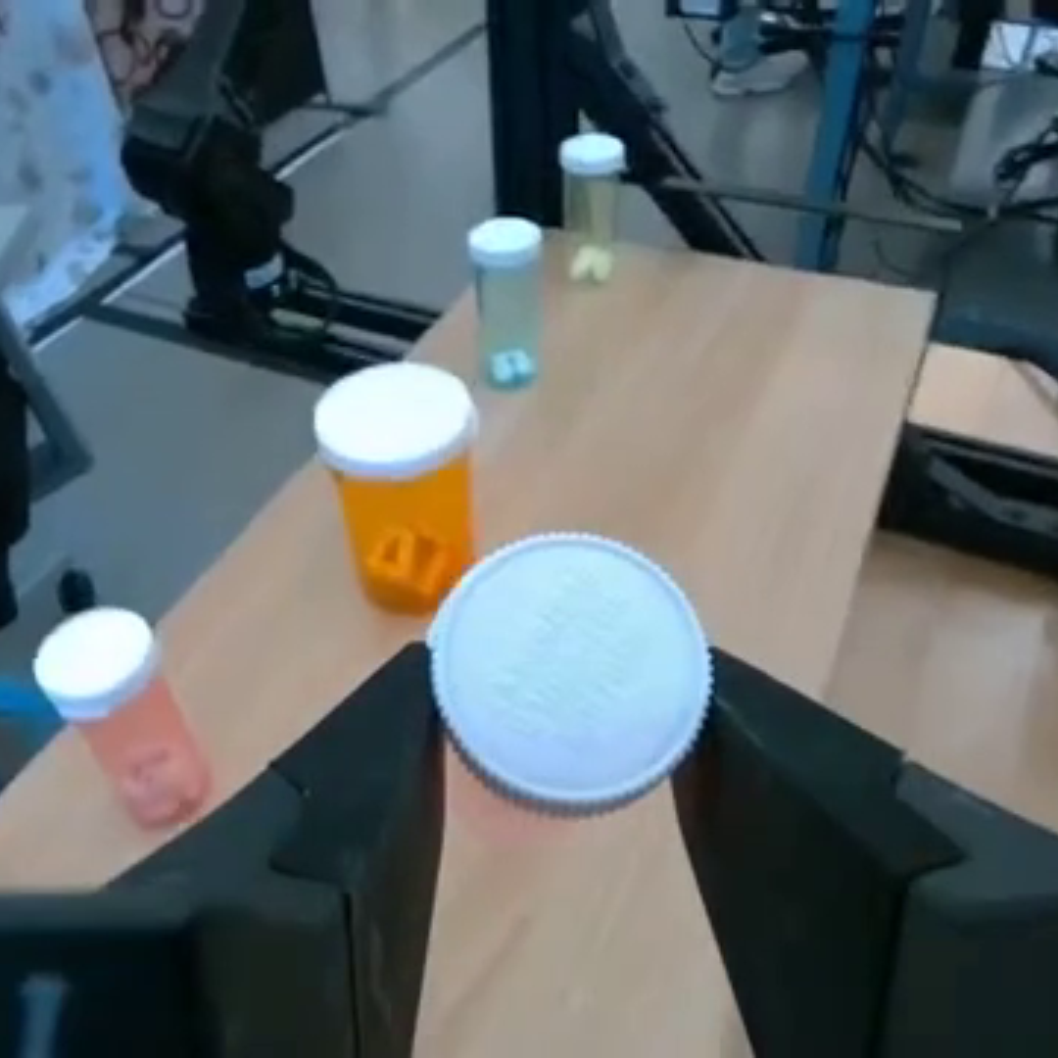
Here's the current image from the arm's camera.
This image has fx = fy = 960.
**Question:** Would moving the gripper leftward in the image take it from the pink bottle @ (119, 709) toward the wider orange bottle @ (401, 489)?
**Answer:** No.

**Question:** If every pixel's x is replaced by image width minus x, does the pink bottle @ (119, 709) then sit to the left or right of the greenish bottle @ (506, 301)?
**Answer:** Right.

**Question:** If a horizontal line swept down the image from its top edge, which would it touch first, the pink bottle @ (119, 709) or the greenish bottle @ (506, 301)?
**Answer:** The greenish bottle.

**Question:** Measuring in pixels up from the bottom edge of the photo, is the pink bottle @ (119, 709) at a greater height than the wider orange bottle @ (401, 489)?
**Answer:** No.

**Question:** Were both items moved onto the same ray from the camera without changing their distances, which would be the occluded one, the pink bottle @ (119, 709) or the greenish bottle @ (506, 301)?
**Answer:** The greenish bottle.

